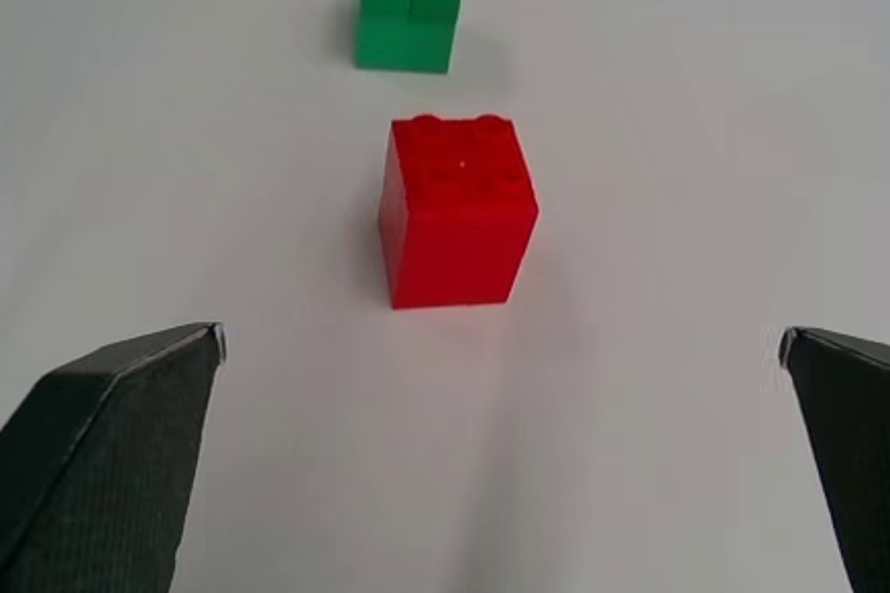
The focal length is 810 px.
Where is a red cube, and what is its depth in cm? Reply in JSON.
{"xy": [459, 206], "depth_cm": 18.5}
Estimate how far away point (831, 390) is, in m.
0.090
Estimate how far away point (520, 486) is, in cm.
18.8
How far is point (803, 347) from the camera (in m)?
0.096
